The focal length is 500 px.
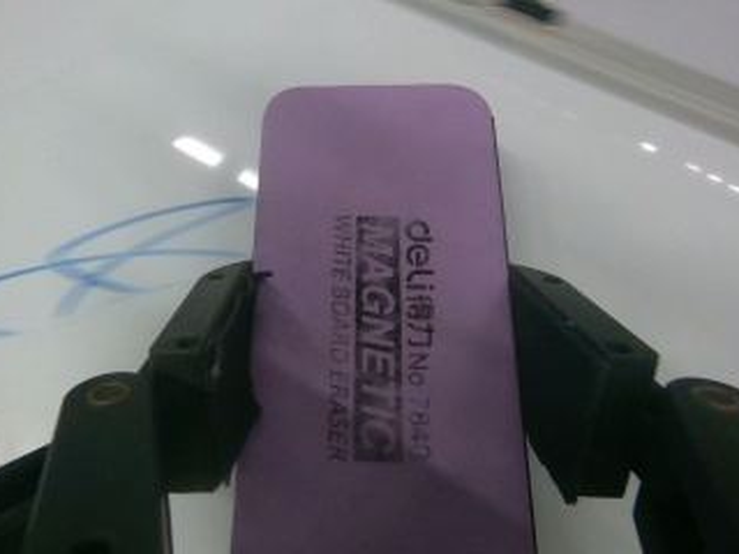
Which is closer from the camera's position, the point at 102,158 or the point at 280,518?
the point at 280,518

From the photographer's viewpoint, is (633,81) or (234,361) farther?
(633,81)

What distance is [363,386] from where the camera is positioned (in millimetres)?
82

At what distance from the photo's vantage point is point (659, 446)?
0.068 metres

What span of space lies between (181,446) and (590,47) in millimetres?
152

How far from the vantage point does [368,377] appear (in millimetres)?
82

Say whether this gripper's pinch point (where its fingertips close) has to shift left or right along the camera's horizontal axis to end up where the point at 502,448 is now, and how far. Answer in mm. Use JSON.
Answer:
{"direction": "right", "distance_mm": 22}

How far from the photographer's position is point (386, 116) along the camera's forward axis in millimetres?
95

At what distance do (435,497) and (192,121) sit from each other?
0.377 feet

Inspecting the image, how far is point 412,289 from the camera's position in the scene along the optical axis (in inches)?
3.40

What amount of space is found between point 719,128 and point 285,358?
0.138m

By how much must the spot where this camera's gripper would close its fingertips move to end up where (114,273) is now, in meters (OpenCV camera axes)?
(-0.064, -0.009, 0.010)

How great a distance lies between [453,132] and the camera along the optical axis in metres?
0.094

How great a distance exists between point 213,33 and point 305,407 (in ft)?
0.398

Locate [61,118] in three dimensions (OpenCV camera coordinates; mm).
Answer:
(-88, -45, 136)

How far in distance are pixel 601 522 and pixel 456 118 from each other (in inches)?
3.60

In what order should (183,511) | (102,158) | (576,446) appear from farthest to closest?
(102,158), (183,511), (576,446)

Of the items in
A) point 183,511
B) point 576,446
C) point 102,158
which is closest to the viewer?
point 576,446

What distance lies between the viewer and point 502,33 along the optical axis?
15.1 centimetres

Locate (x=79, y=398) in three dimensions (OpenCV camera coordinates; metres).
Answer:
(-0.038, 0.016, 0.062)

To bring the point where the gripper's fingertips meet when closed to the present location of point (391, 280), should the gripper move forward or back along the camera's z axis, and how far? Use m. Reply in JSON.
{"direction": "back", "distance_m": 0.026}

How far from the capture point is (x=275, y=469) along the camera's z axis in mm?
79

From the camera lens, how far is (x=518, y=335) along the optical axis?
0.087 meters

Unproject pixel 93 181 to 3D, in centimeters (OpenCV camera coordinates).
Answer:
(-7.5, -2.6, 13.0)

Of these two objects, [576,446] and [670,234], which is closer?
[576,446]

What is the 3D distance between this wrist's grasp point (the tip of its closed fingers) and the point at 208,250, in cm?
4.5

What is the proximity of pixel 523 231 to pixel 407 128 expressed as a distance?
5.3 cm
